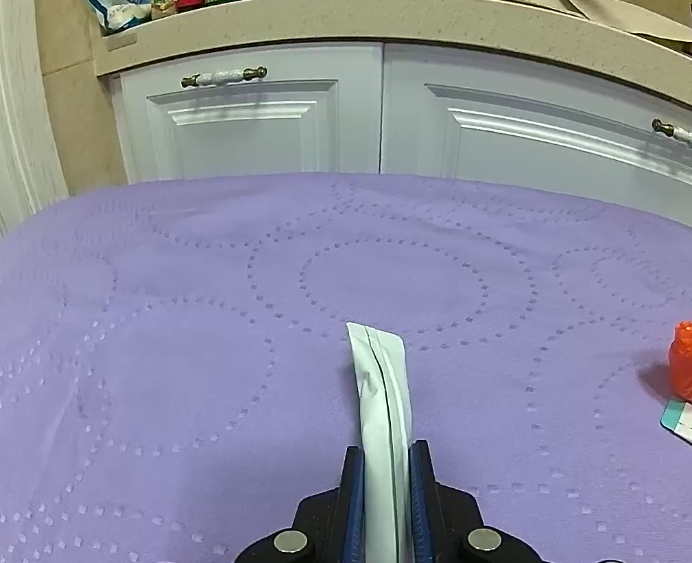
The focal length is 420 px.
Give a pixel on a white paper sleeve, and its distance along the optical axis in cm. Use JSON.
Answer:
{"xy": [384, 417], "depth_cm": 12.3}

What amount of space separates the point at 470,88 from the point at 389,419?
0.446 meters

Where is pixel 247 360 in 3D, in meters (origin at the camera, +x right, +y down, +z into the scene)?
(-0.044, 0.034, 0.180)

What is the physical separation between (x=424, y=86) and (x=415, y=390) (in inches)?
16.35

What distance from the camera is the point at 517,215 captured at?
29.4 cm

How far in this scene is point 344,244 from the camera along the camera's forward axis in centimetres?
25.8

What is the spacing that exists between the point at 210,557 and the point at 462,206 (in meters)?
0.274

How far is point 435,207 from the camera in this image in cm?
30.0

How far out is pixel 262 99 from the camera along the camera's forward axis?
20.09 inches

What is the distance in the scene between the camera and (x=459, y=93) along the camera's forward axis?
0.458 metres

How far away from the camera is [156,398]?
0.163m

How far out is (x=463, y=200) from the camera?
31.0 centimetres

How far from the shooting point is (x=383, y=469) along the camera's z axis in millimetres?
112

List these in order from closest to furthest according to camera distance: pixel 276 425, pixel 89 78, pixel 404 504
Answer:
1. pixel 404 504
2. pixel 276 425
3. pixel 89 78

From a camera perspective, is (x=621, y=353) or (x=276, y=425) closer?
(x=276, y=425)

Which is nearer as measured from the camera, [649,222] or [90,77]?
[649,222]

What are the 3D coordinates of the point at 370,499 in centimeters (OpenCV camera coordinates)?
(0.6, 6.0, 10.6)

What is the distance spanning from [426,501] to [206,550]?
7.8cm
